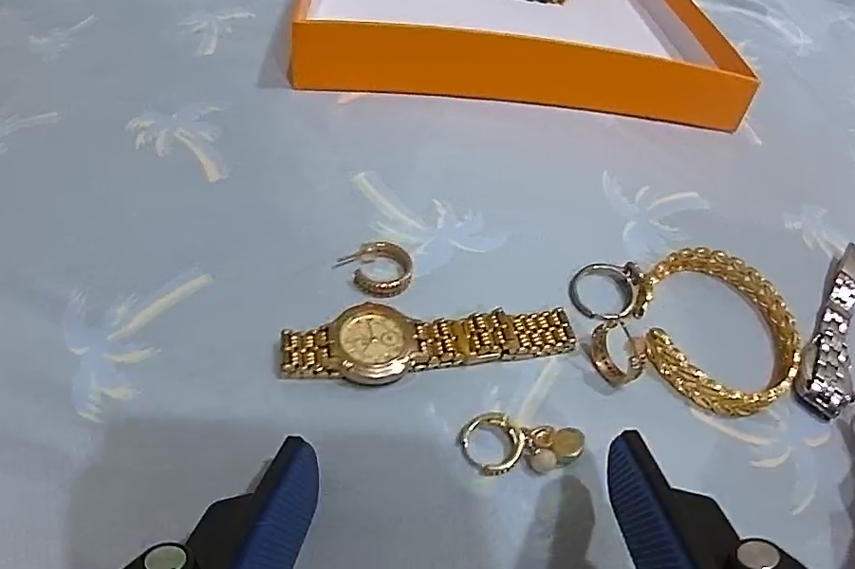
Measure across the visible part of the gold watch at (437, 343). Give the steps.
Actual size ≈ 7.8 cm
Edge pixels: (281, 343), (576, 343)
Size in the image = 576 - 281 = 295 px
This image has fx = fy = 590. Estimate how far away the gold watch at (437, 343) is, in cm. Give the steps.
Depth = focal length × actual size / size in the image = 590 × 7.8 / 295 = 15.6 cm
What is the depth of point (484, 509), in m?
0.12
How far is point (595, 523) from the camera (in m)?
0.13
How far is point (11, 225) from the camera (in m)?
0.15
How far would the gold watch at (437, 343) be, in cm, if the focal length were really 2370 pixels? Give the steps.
Depth = focal length × actual size / size in the image = 2370 × 7.8 / 295 = 62.7 cm
